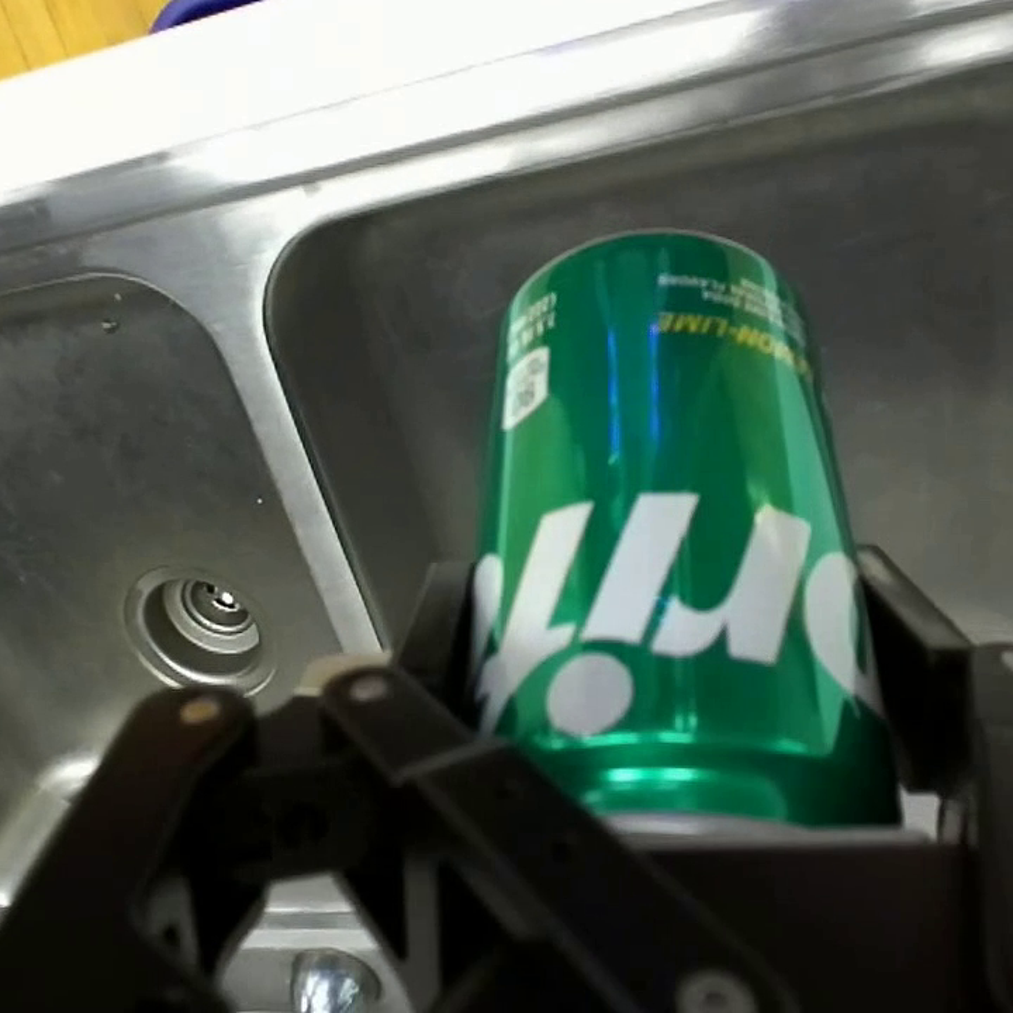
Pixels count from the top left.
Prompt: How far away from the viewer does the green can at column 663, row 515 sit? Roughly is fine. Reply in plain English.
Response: The camera is separated from the green can at column 663, row 515 by 12 centimeters.

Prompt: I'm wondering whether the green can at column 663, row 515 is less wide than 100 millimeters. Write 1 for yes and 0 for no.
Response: 1

